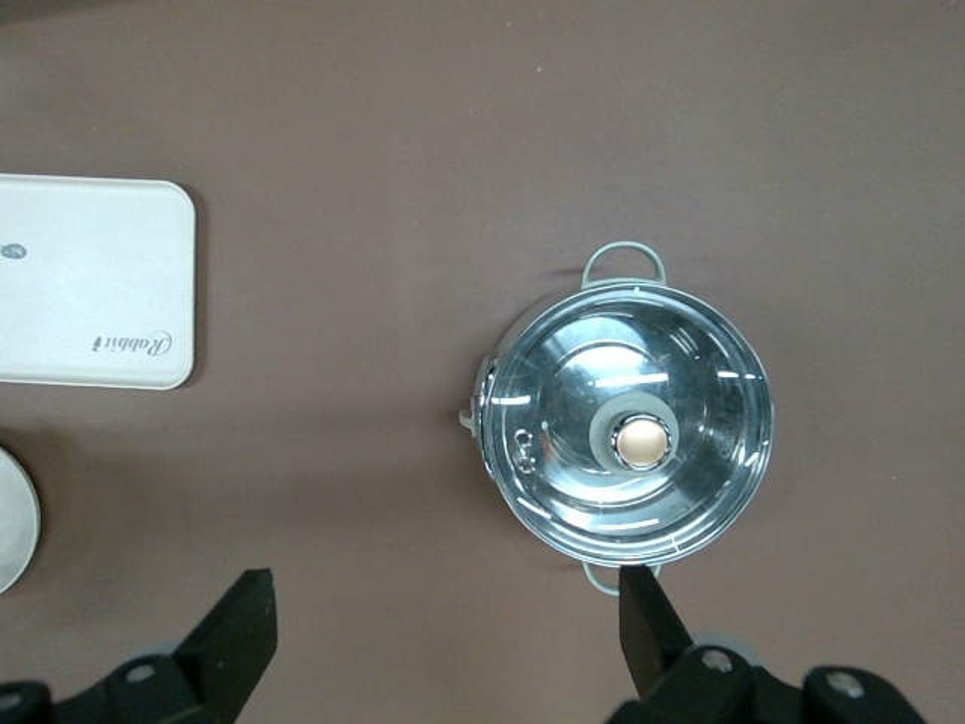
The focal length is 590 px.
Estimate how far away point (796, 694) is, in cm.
10.1
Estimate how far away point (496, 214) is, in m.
0.61
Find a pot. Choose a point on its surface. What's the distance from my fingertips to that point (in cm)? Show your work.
Where the fingertips would meet: pixel (447, 576), depth ≈ 16.4 cm
Pot: pixel (634, 438), depth ≈ 44.6 cm
Ahead = object depth - fingertip depth = 44.6 - 16.4 = 28.2 cm
Right of the fingertips ≈ 12.4 cm
Down from the fingertips ≈ -0.3 cm
Total distance = √(ahead² + right² + down²) = √(28.2² + 12.4² + (-0.3)²) = 30.8 cm
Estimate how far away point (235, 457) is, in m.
0.64
